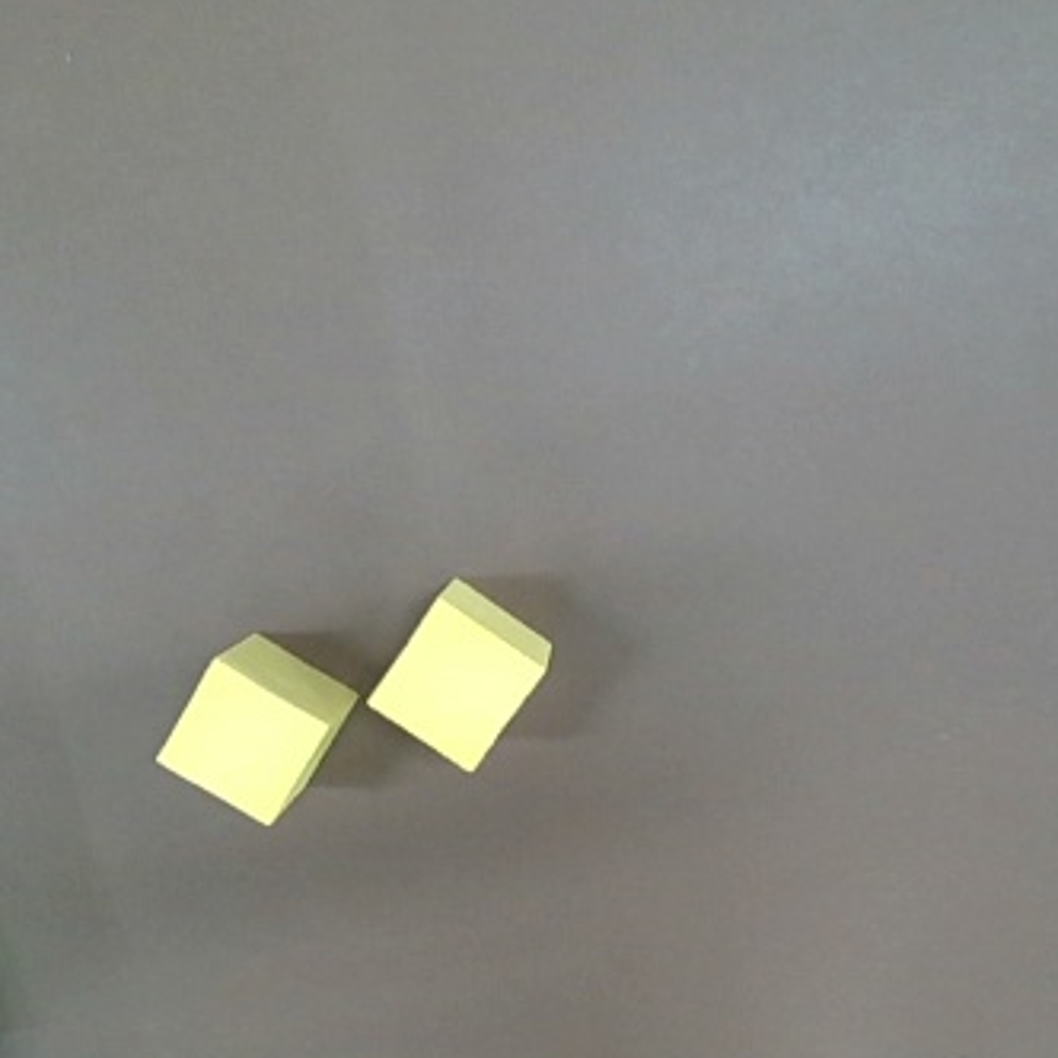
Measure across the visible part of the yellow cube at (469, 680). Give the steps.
Physical size ≈ 5.7 cm
Edges: (411, 640), (513, 711)
Size in the image = √((513 − 411)² + (711 − 640)²) = 124 px
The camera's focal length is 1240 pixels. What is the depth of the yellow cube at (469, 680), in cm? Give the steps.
Distance from the camera = focal length × physical size / size in the image = 1240 × 5.7 / 124 = 57.0 cm
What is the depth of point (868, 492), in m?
0.62
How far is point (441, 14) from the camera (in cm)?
57.0
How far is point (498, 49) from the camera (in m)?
0.57
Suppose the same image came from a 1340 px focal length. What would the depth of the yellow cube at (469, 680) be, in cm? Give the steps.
Distance from the camera = focal length × physical size / size in the image = 1340 × 5.7 / 124 = 61.6 cm
